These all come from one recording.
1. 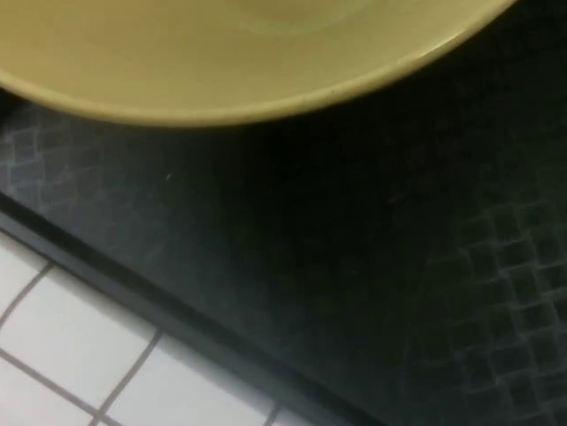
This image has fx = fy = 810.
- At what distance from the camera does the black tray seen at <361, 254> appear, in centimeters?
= 26.1
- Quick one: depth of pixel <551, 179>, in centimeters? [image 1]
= 25.1
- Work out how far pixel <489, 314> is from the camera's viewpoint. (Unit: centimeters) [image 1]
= 24.1
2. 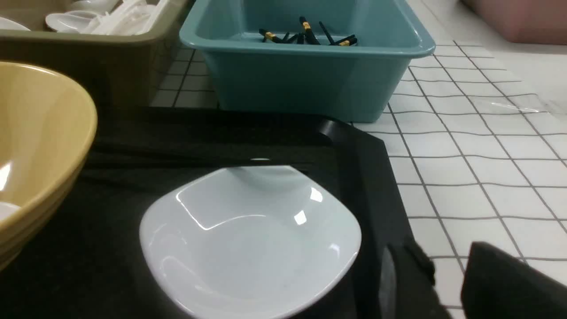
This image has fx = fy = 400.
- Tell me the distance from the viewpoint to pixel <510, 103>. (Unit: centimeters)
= 45.8
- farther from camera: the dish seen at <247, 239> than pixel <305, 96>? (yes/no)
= No.
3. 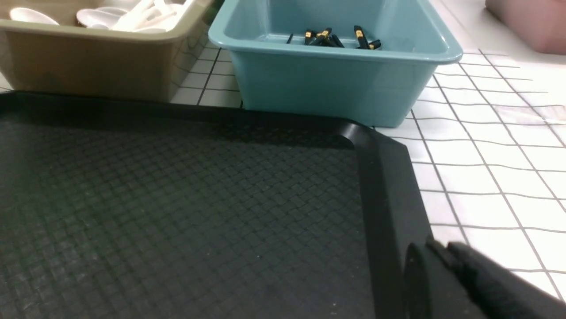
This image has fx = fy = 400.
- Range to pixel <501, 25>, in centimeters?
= 70.3
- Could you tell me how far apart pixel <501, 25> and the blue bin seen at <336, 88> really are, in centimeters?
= 49.2
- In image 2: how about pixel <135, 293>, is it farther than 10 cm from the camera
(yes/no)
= Yes.
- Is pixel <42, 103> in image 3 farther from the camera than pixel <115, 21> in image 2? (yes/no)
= No.
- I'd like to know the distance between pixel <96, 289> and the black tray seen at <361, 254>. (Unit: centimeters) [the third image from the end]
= 9.0
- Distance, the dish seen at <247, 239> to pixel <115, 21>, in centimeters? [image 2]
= 39.4
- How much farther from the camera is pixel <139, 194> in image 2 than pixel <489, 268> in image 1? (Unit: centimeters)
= 7.4
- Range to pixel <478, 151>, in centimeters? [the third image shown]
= 38.9
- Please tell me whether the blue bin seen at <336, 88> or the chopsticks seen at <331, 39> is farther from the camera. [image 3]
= chopsticks
